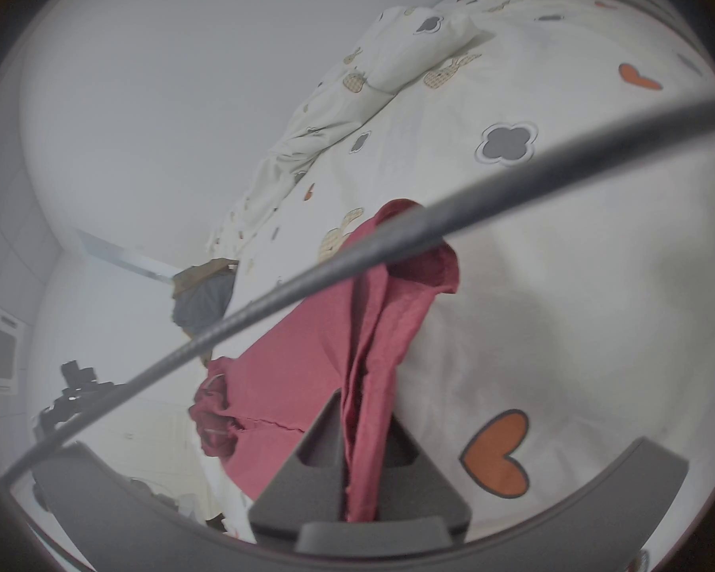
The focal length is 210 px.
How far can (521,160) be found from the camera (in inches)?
3.70

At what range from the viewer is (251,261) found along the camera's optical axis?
57.4 centimetres

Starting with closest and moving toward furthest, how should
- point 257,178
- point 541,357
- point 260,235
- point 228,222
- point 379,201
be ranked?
point 541,357 < point 379,201 < point 257,178 < point 260,235 < point 228,222

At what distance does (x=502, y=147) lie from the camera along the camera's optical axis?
0.342 feet

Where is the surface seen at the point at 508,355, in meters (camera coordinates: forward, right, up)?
(0.080, 0.070, -0.032)

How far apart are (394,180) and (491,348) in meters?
0.162

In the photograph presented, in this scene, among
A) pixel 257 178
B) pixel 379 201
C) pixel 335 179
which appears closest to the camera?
pixel 379 201

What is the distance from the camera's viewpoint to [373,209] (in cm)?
19.2

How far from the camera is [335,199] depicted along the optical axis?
26.2cm

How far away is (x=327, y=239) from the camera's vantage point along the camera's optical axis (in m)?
0.239

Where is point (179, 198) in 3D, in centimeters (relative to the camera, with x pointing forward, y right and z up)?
(106.1, -122.2, 59.1)

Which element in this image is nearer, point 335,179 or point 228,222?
point 335,179

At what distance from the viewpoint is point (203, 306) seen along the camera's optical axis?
0.632 m

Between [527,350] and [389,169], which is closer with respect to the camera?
[527,350]

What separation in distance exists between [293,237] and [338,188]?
0.399 ft

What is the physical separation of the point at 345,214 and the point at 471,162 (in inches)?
5.60

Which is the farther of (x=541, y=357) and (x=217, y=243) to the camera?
(x=217, y=243)

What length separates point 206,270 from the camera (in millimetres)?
670

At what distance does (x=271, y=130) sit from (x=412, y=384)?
1121mm

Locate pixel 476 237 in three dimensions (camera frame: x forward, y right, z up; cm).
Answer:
(10.8, 7.0, 2.8)

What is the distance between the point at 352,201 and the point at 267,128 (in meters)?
0.936

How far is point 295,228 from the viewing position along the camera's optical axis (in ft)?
1.160

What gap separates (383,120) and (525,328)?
0.998 feet
